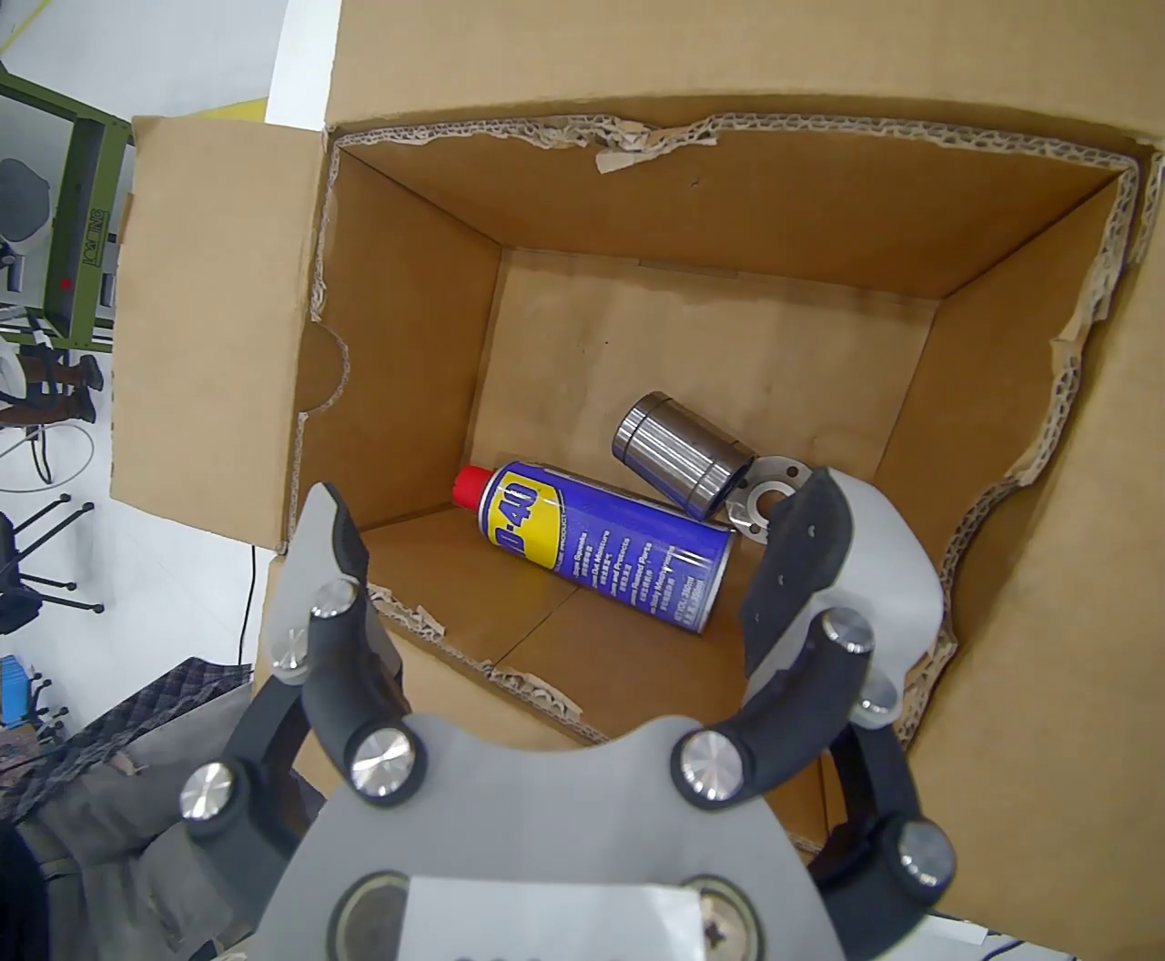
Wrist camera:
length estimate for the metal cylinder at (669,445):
7.0cm
